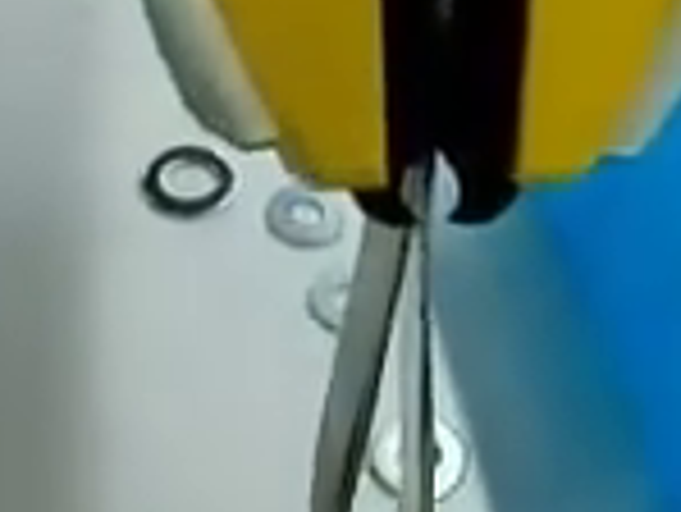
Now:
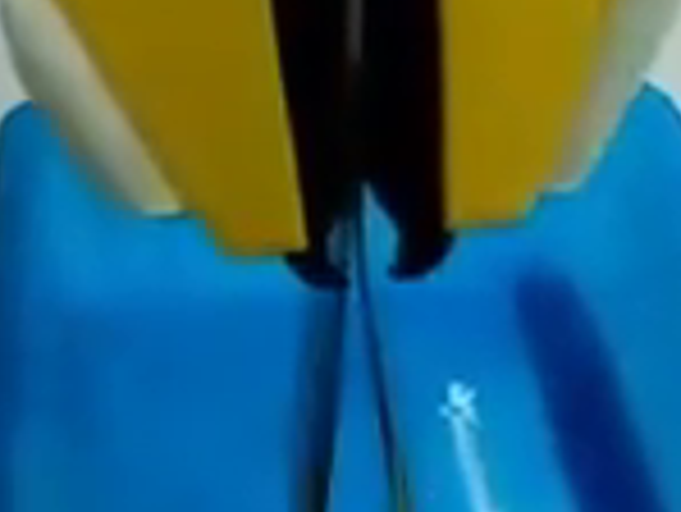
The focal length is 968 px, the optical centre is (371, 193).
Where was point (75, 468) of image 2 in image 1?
[558, 227]
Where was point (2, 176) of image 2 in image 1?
out of view
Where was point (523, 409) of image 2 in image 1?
out of view
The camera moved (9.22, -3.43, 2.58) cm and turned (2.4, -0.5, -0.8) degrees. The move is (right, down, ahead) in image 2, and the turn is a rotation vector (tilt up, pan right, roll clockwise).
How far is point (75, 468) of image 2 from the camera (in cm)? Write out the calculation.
In image 1: (558, 227)
Lens distortion: too large to triangulate
Depth by eye ≈ 16.4 cm
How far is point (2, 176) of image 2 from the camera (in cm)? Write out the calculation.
In image 1: out of view, so can't triangulate
Depth by eye ≈ 14.7 cm
